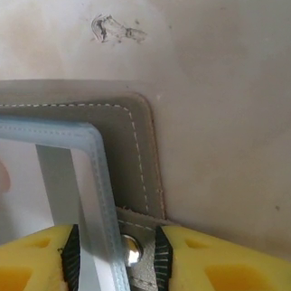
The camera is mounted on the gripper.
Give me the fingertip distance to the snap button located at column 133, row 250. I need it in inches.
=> 0.2 inches away.
